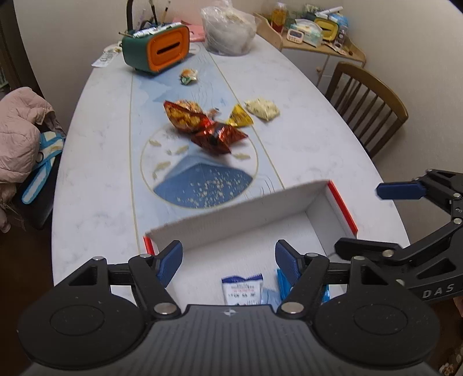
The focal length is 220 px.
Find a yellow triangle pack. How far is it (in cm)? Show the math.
Location: (240, 117)
Edge pixels: (230, 112), (253, 124)
Size in the image = √((253 - 230)² + (124 - 112)²) = 26 px
Real size ≈ 6.0 cm
Depth = focal length · real size / size in the image = 220 · 6.0 / 26 = 50.8 cm
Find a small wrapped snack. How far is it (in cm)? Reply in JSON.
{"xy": [188, 76], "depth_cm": 55.9}
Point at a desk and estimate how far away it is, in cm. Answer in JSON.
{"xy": [95, 179], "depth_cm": 39.2}
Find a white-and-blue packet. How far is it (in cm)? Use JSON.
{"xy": [242, 289], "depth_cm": 30.4}
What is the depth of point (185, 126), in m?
0.436
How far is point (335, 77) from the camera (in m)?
0.924
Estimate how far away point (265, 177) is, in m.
0.434
